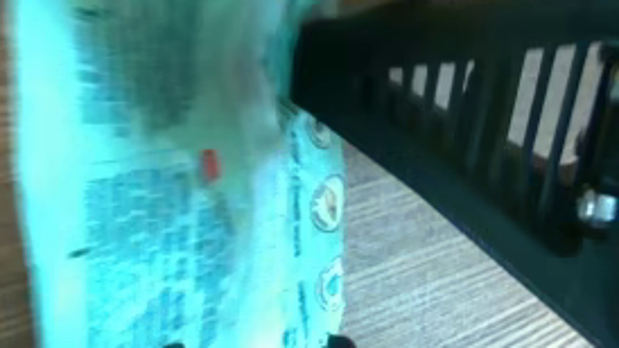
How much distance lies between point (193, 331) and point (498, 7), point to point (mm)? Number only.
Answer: 82
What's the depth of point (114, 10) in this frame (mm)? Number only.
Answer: 121
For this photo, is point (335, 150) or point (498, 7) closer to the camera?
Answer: point (498, 7)
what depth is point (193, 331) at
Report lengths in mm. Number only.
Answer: 144
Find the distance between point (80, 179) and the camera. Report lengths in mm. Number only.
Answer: 125
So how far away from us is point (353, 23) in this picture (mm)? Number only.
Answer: 137
